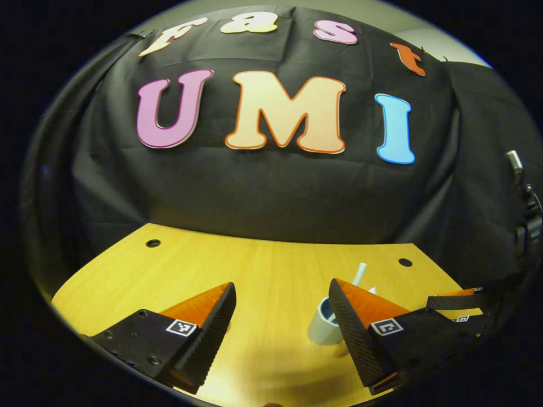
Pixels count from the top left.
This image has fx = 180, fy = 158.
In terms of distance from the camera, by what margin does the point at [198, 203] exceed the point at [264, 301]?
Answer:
9 inches
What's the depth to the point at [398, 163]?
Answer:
19 inches
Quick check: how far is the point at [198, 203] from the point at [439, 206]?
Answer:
38 inches
